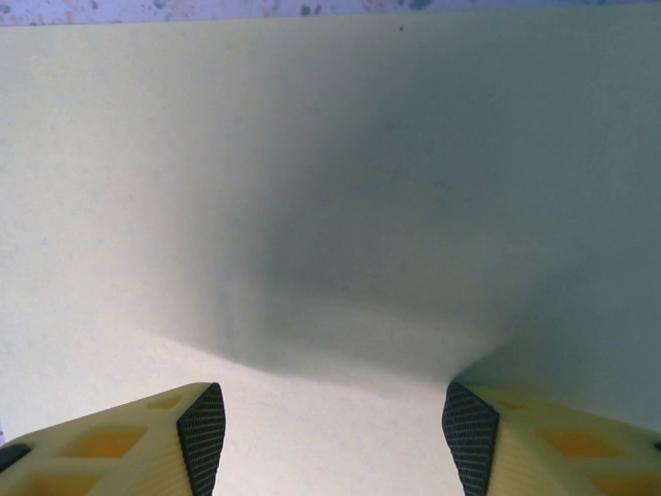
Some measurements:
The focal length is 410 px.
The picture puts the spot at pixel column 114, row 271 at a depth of 108 mm.
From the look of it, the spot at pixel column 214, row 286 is 100 mm from the camera.
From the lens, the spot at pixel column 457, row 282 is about 84 mm away.
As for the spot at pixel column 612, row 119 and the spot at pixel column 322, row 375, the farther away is the spot at pixel column 322, row 375.
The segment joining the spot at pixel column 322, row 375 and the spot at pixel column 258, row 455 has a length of 35 mm.
